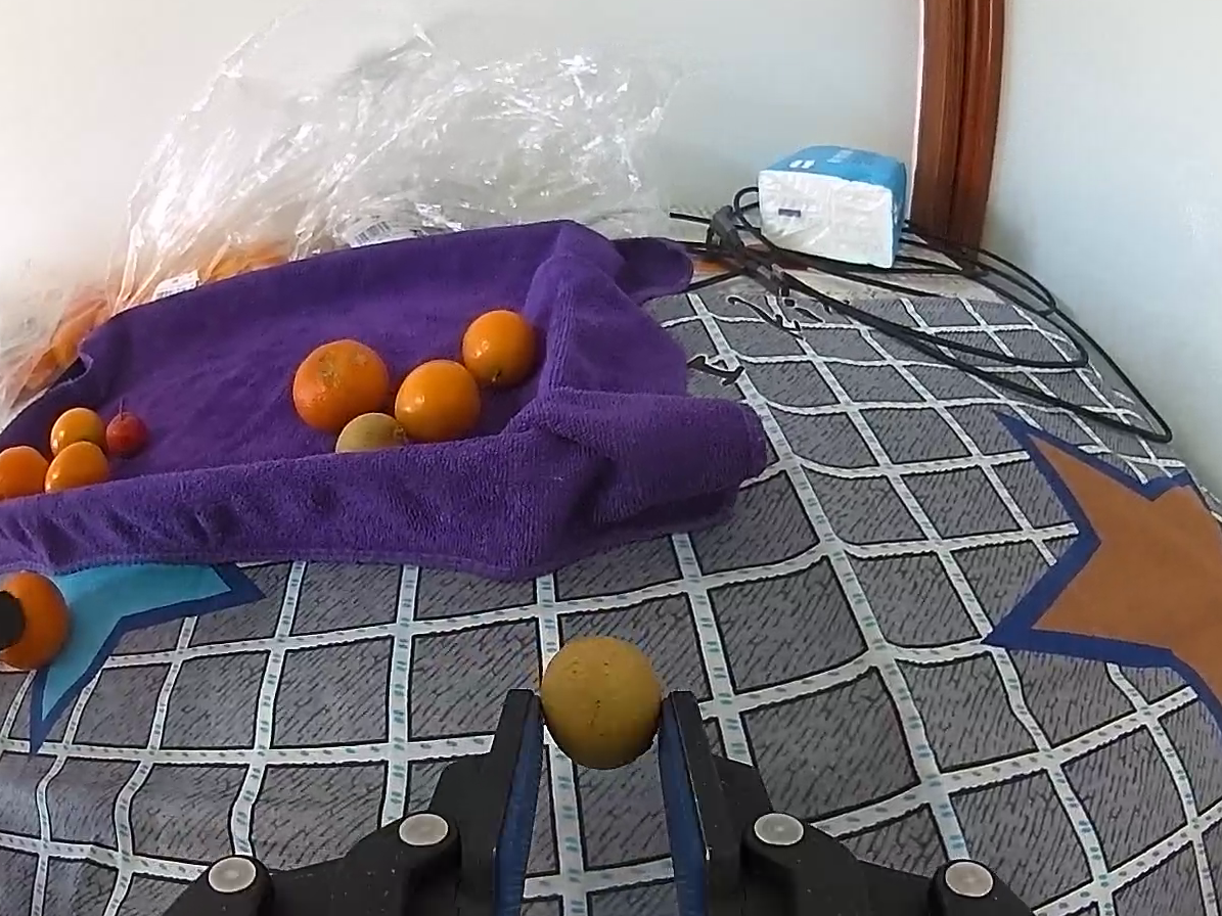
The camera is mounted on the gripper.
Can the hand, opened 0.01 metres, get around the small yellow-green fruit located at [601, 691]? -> No
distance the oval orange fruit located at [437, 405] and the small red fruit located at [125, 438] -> 0.18 metres
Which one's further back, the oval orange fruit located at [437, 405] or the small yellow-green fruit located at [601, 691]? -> The oval orange fruit
